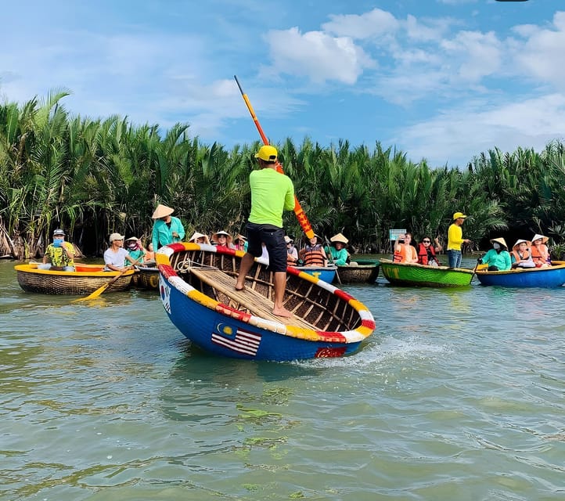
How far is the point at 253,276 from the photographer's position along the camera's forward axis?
823 cm

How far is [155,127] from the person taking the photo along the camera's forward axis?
22406 mm

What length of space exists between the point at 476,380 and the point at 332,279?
823 cm

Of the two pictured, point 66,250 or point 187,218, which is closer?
point 66,250

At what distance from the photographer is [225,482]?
3713 mm

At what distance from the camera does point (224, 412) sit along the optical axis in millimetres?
4859

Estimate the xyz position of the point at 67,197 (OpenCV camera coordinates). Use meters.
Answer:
(-6.88, -1.69, 20.59)

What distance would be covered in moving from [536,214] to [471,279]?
14846mm

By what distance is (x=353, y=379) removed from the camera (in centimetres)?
580

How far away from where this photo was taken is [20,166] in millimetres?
19797

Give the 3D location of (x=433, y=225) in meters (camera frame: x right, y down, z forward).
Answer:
(5.90, -1.00, 25.19)

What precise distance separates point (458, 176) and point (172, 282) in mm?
23962

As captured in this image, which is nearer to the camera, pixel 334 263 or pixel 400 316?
pixel 400 316

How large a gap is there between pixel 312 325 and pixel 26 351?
10.6 feet

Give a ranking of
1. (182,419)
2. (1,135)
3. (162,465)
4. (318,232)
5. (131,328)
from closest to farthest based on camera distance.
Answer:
(162,465), (182,419), (131,328), (1,135), (318,232)

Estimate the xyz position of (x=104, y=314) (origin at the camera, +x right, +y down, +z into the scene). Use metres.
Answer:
(-2.62, 0.94, 9.45)

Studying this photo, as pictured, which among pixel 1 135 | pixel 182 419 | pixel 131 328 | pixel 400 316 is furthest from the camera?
pixel 1 135

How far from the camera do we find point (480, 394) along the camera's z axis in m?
5.38

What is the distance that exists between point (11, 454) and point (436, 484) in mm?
2616

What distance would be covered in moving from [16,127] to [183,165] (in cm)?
519

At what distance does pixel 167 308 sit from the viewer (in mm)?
6562

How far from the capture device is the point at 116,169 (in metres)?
20.6

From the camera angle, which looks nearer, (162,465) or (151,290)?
(162,465)
